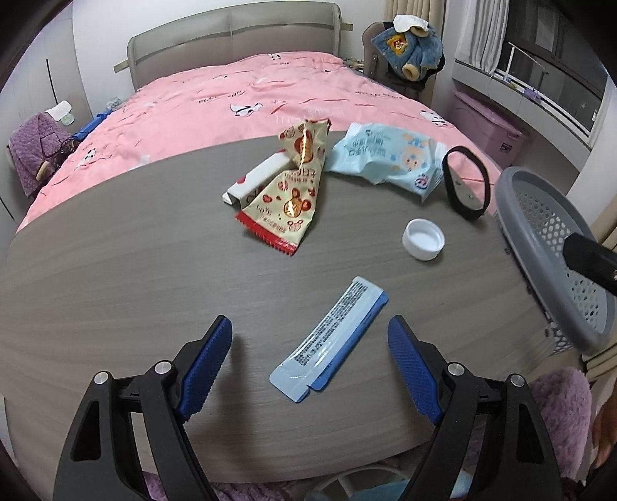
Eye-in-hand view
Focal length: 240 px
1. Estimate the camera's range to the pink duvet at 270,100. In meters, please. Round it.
Around 0.49 m
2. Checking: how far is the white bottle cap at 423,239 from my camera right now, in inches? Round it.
Around 6 in
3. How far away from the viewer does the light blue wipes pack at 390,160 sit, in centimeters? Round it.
Around 18 cm
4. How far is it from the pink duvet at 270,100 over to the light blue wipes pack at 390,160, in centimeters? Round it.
Around 48 cm
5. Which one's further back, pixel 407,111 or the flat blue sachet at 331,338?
Pixel 407,111
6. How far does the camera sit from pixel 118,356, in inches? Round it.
Around 4 in
